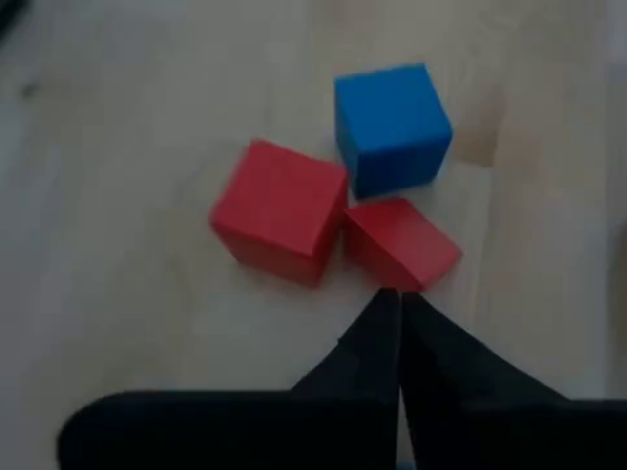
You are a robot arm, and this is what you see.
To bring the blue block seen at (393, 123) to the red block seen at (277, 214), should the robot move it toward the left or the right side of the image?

left

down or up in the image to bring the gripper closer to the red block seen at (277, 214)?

up

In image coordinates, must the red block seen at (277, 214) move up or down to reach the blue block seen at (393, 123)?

up

